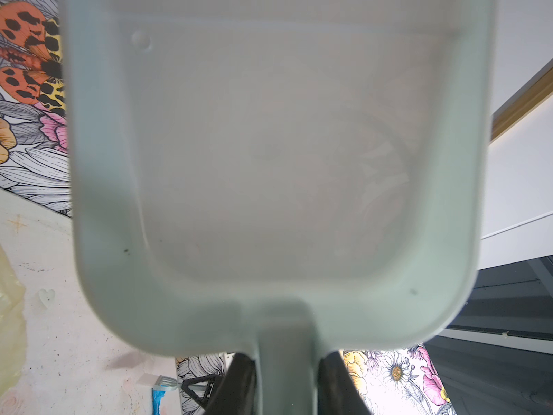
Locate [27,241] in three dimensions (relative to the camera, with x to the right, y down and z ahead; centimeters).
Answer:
(-46.2, 5.9, 45.9)

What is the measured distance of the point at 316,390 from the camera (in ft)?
0.23

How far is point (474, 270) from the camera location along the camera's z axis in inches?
3.73

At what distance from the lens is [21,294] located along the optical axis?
424 mm

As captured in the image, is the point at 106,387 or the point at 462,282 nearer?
the point at 462,282

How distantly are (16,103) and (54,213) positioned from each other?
0.28 meters

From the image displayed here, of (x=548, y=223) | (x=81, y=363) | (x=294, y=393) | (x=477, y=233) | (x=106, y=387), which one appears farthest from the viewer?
(x=548, y=223)

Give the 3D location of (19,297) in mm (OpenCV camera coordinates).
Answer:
(-432, 142, 420)

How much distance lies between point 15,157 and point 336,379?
0.58 meters

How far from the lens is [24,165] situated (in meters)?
0.43

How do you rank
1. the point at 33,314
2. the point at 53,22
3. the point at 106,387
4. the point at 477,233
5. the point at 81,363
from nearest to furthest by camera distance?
the point at 477,233, the point at 53,22, the point at 33,314, the point at 81,363, the point at 106,387

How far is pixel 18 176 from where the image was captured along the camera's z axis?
446 mm

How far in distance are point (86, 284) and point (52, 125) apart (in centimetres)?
43.8

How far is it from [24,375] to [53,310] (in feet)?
0.34

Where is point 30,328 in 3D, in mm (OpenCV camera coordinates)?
(-416, 192, 423)

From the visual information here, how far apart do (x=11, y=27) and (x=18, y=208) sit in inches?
13.03

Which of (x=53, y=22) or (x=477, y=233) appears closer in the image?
(x=477, y=233)

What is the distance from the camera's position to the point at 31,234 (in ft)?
1.54

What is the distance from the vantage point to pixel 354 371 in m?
1.21

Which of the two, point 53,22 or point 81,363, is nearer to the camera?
point 53,22

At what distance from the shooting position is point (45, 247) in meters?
0.49

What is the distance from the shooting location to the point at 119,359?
0.60 metres

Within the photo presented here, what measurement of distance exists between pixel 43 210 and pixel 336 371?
0.67 meters
